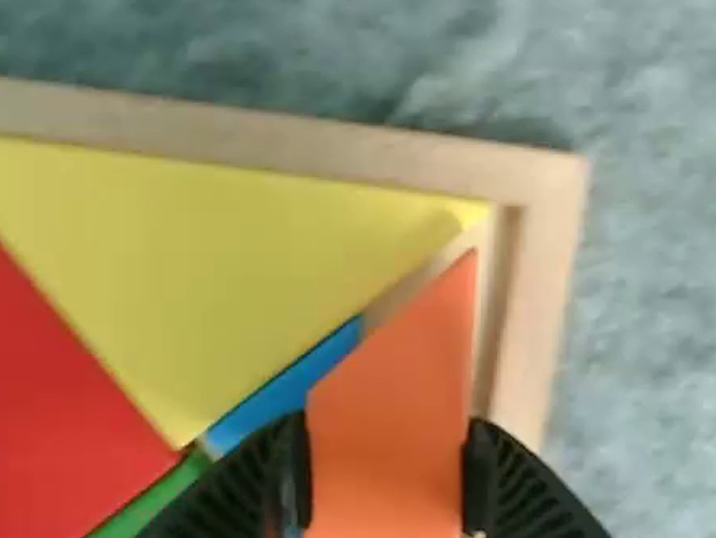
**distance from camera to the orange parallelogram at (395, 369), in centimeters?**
11.5 cm

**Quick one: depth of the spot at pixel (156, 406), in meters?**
0.130 m

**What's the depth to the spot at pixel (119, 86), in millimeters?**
135 mm

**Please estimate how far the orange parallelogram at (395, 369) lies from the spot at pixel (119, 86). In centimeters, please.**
7.1 cm

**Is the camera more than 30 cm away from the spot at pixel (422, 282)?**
no

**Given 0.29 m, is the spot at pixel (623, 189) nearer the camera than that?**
yes

